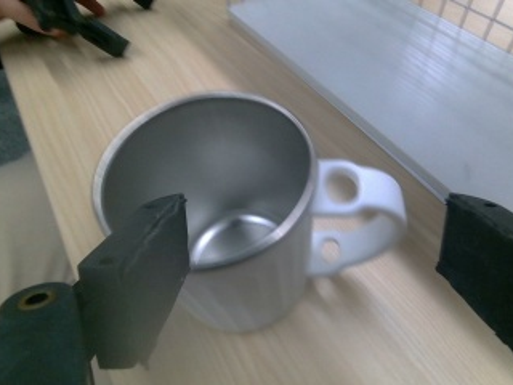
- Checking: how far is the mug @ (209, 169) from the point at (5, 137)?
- about 58.6 inches
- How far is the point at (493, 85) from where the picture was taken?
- about 10.4 inches
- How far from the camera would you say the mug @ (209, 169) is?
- about 7.7 inches
